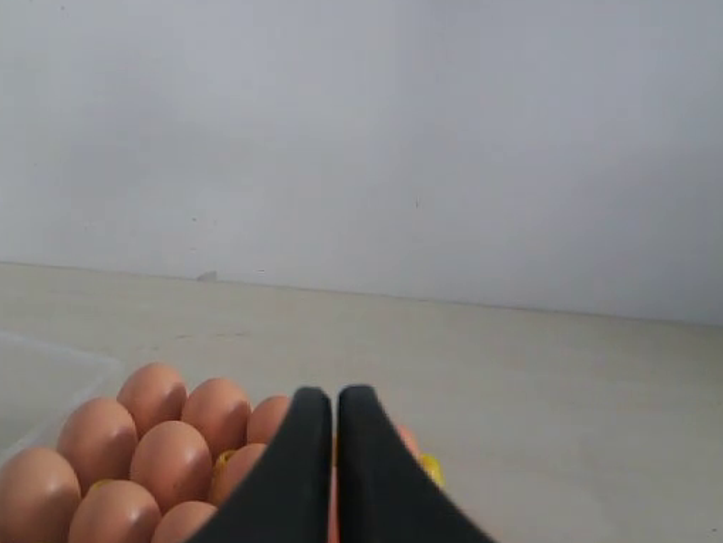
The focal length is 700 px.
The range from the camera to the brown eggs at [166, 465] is 36.1 cm.
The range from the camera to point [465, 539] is 7.4 cm.
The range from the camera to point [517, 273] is 70.8 cm.
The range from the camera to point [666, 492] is 47.1 cm.
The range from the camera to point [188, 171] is 70.5 cm.
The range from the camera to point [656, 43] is 60.0 cm.
